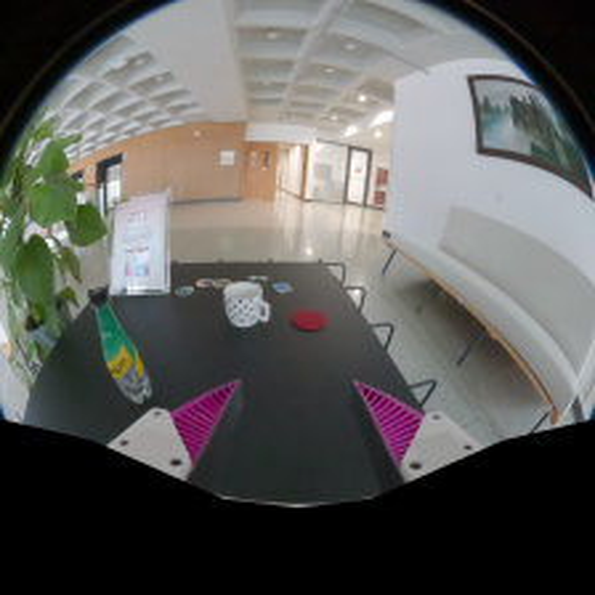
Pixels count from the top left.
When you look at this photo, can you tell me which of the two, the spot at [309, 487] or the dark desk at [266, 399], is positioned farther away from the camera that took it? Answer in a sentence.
Comparing how far the spot at [309, 487] and the dark desk at [266, 399] are from the camera, the farther is the dark desk at [266, 399].
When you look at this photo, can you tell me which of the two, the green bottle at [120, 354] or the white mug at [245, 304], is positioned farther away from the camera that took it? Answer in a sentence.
Comparing how far the green bottle at [120, 354] and the white mug at [245, 304] are from the camera, the farther is the white mug.
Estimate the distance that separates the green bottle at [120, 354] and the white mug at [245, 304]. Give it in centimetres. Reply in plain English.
Straight-line distance, the green bottle at [120, 354] to the white mug at [245, 304]: 29.6 cm.
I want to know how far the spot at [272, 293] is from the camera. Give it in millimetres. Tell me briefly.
The spot at [272, 293] is at a depth of 712 mm.
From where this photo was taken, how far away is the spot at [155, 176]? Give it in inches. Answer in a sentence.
In camera coordinates, the spot at [155, 176] has a depth of 229.9 in.
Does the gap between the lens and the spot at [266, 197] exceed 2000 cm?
No.
